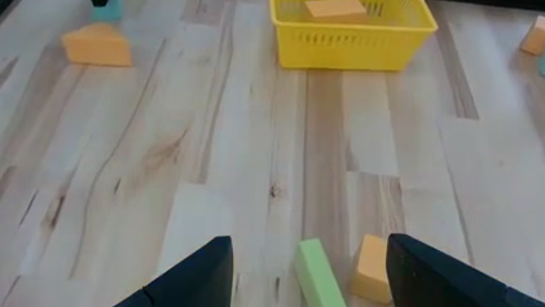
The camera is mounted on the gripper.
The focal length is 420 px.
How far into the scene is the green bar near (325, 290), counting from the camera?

Depth: 24.3 centimetres.

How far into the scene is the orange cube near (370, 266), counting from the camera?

Depth: 25.4 centimetres.

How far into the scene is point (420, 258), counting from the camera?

Depth: 8.7 centimetres.

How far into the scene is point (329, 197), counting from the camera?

Depth: 32.4 centimetres.

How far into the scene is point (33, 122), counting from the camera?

Depth: 34.8 centimetres.

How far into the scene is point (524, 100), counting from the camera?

Depth: 42.2 centimetres.

